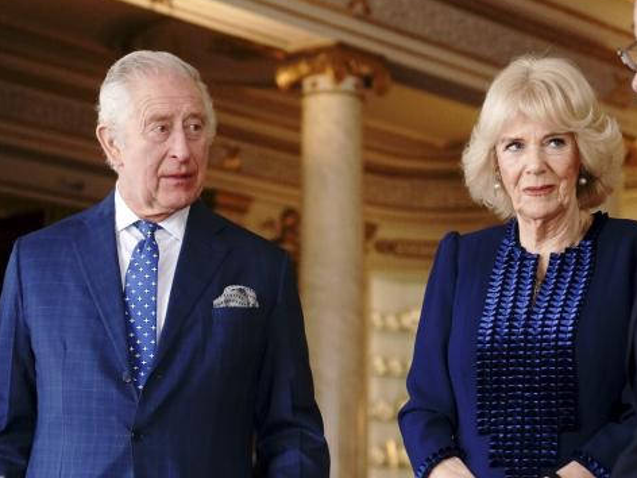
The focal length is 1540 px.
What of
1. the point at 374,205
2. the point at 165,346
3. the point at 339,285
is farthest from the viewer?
the point at 374,205

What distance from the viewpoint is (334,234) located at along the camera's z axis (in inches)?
353

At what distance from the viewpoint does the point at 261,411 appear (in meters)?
2.68

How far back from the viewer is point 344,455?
8.82 meters

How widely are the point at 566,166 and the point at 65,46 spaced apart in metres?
7.87

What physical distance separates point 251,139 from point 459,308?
9.62 meters

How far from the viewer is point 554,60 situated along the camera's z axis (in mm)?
2856

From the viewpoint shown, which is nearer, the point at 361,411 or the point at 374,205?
the point at 361,411

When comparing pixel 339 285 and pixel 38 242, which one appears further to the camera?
pixel 339 285

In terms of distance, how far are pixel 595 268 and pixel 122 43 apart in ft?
25.5

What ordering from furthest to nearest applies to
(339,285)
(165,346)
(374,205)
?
(374,205) → (339,285) → (165,346)

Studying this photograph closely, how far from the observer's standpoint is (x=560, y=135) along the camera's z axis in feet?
9.22

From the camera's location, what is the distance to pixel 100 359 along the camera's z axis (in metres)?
2.55

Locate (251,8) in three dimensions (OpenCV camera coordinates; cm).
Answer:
(-36, -123, 833)

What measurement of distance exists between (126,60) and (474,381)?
833 millimetres

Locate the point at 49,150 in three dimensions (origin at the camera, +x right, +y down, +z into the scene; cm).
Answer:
(-191, -63, 1097)

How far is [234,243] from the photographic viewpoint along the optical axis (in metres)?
2.69

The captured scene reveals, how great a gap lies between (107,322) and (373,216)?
449 inches

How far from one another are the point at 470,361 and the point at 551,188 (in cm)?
34

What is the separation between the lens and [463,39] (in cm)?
973

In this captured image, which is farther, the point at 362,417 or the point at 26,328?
the point at 362,417

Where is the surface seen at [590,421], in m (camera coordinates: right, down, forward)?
(0.47, 0.32, 2.65)

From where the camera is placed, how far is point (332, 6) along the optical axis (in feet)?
28.9
